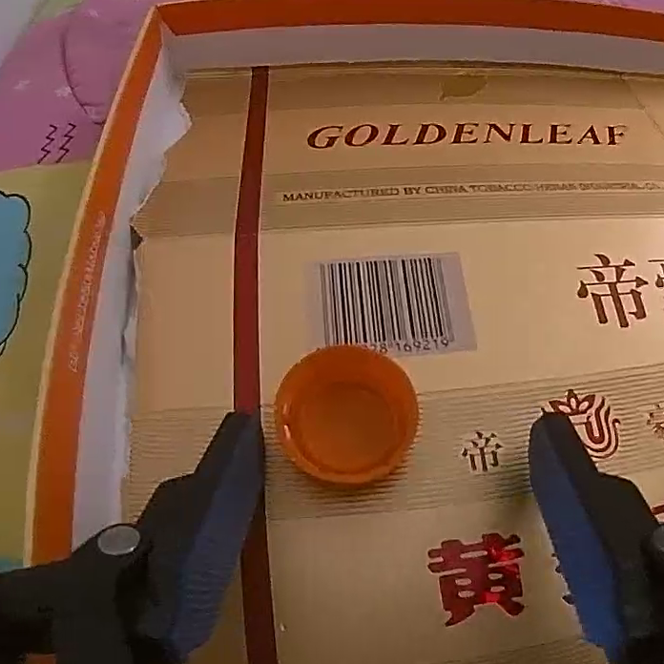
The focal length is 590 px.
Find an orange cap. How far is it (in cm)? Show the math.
Pixel: (346, 405)
Edges: (276, 415), (418, 415)
Size in the image = 418 − 276 = 142 px
Real size ≈ 2.9 cm
Distance from the camera = focal length × real size ÷ size in the image = 590 × 2.9 ÷ 142 = 12.0 cm
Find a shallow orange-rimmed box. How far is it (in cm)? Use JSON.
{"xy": [372, 27], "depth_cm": 20.0}
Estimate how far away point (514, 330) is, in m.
0.14
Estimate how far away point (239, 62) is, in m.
0.20
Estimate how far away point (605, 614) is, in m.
0.07
